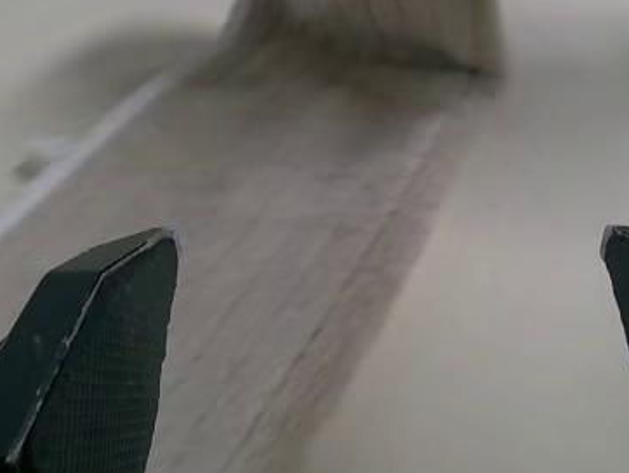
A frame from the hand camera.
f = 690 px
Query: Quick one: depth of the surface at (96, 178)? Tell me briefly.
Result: Its depth is about 214 millimetres.
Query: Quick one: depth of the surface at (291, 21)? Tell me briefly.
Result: Its depth is about 278 millimetres.
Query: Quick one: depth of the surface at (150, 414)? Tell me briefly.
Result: Its depth is about 91 millimetres.
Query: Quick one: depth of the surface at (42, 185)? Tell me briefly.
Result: Its depth is about 212 millimetres.
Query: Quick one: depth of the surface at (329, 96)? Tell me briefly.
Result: Its depth is about 255 millimetres.
